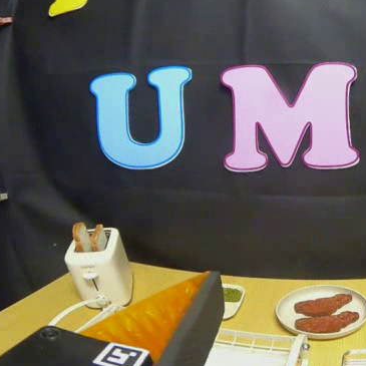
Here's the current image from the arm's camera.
depth check: the white toaster at (99,267) vs the white plate at (323,312), which is farther

The white toaster.

Depth to the surface at (299,343), please.

419 mm.

Roughly how far is the white plate at (323,312) from the white toaster at (99,267) in the actual scene?

493 mm.

which of the surface at (329,231) and the surface at (82,151) does the camera see from farther away

The surface at (82,151).

Work out how far the surface at (162,165) is from the camera's viewpoint.

914 mm.

is the surface at (28,187) further away than 3000 mm from cam

No.

What's the depth of the surface at (223,357) in this frame?

544 mm.

